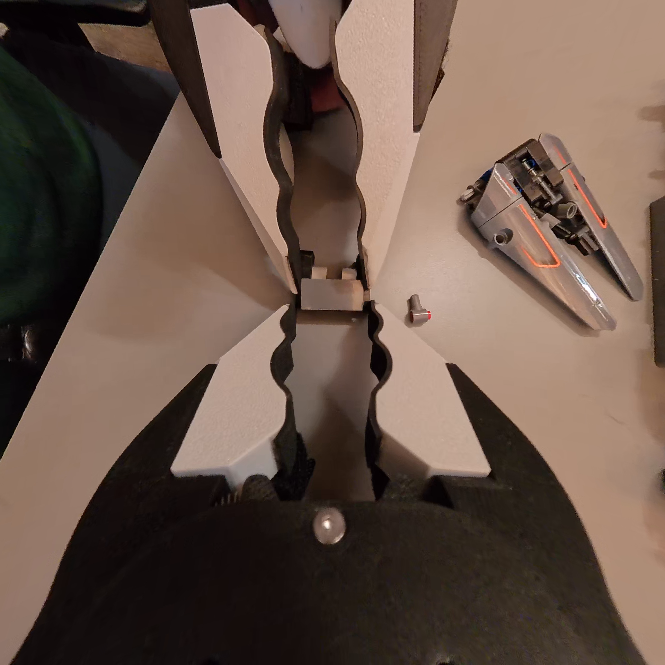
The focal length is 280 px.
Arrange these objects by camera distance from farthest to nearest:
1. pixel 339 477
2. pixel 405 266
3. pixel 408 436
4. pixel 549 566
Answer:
pixel 405 266 → pixel 339 477 → pixel 408 436 → pixel 549 566

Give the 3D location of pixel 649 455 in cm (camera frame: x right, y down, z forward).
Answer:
(16.2, 6.3, 14.3)

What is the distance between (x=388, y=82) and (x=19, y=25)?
18.38 inches

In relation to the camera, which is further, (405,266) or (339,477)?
(405,266)

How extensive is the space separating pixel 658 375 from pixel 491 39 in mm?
240

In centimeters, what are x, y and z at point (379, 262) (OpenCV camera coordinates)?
(2.2, -3.3, 12.9)

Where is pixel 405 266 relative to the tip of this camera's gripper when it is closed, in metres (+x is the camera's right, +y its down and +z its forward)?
(0.042, -0.023, 0.009)

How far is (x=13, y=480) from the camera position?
0.137 m

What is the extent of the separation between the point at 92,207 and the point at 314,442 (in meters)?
0.228

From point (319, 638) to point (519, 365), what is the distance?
0.155m

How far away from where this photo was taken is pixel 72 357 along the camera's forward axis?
0.489ft

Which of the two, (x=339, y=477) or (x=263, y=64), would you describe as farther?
(x=339, y=477)

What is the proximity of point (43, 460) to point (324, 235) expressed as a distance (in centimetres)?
18.6

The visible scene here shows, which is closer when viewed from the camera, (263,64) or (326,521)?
(326,521)

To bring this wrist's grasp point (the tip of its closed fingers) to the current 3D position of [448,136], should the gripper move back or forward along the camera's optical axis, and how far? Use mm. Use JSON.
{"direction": "forward", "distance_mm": 26}

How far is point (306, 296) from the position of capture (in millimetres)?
141

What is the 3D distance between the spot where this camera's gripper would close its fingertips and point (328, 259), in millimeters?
29

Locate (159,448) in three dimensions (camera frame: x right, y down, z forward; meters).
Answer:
(-0.041, 0.027, 0.066)

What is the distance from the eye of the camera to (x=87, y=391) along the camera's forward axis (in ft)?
0.478

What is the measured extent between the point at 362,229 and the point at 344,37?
0.195 feet

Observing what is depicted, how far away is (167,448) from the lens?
0.216 feet

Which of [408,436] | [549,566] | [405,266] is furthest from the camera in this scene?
[405,266]

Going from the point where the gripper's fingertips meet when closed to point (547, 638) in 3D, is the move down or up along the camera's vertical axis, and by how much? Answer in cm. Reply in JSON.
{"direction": "down", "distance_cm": 5.7}

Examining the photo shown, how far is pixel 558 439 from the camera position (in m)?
0.144

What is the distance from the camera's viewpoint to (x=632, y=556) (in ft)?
0.439

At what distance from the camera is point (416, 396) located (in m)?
0.080

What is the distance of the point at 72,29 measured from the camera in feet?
1.046
